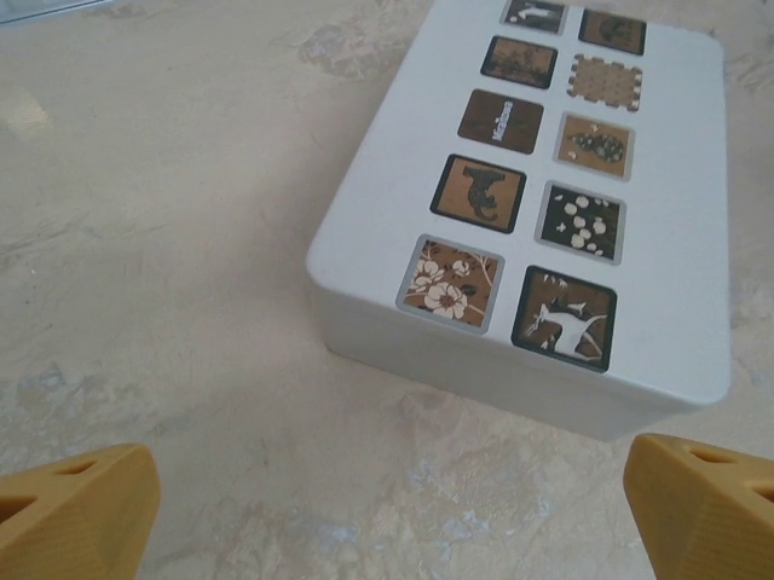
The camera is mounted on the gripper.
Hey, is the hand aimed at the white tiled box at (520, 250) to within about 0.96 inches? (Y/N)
N
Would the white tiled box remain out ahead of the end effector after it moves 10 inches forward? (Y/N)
N
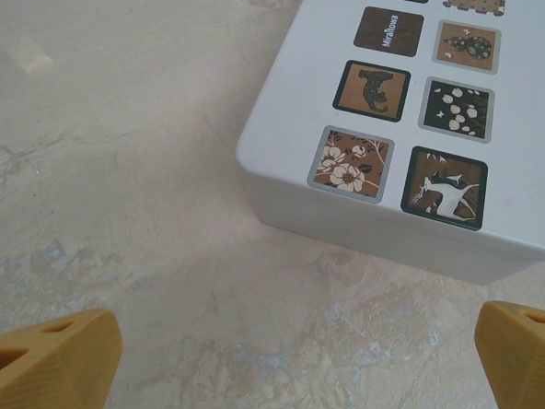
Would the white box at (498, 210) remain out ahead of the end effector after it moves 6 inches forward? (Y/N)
N
